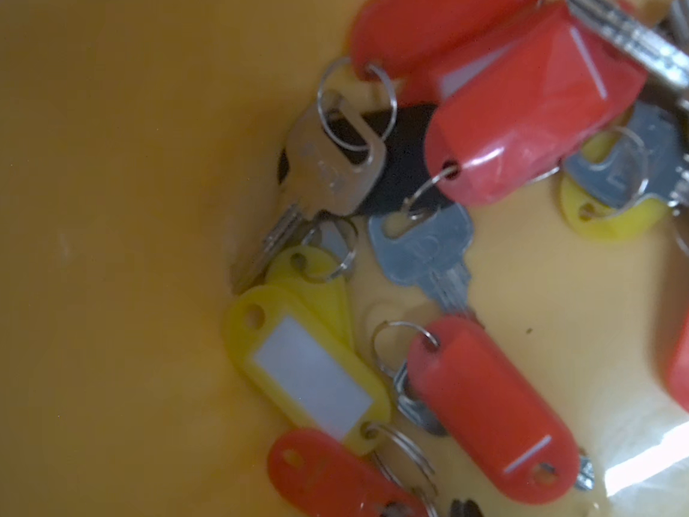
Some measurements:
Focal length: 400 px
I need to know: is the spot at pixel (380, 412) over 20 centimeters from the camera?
no

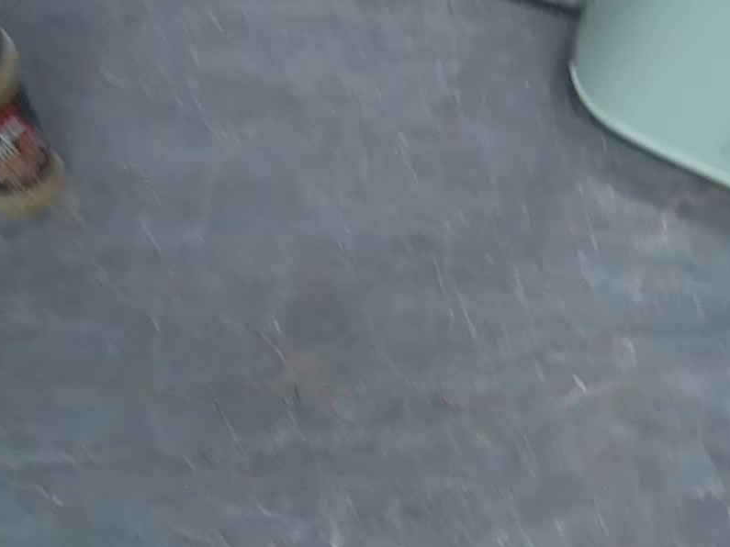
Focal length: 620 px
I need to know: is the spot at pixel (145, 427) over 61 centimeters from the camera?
no

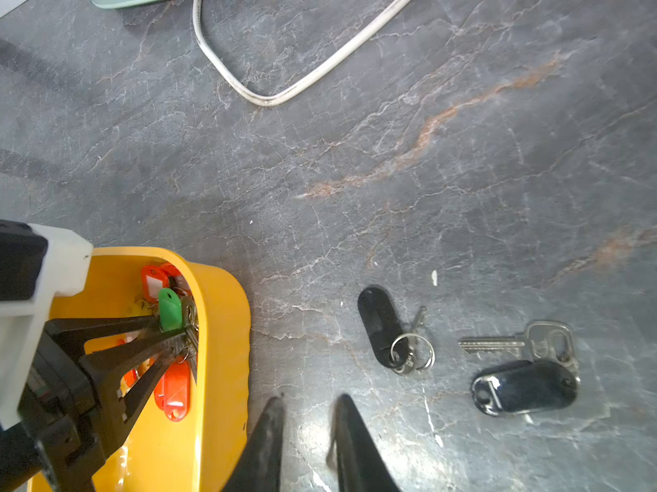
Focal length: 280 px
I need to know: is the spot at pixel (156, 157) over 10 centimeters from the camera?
yes

